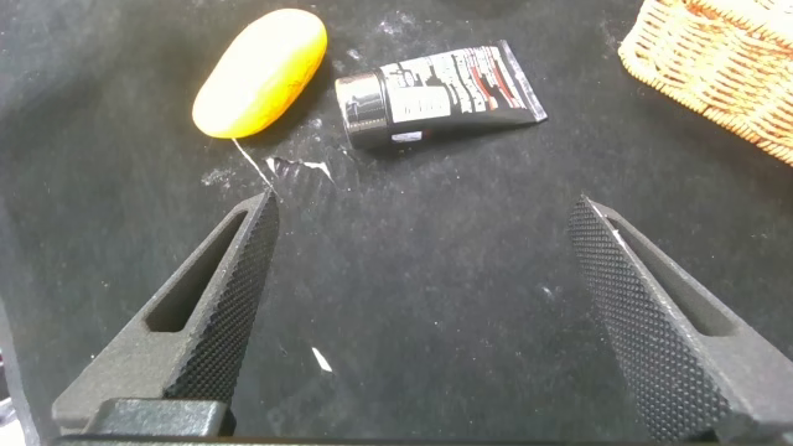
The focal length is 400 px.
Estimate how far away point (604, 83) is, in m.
0.262
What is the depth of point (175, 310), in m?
0.087
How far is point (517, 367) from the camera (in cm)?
21.5
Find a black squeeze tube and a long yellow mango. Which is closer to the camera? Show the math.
Black squeeze tube: pixel (433, 100), depth ≈ 25.2 cm
Long yellow mango: pixel (259, 72), depth ≈ 28.6 cm
Comparison: 25.2 < 28.6
Closer to the camera: black squeeze tube
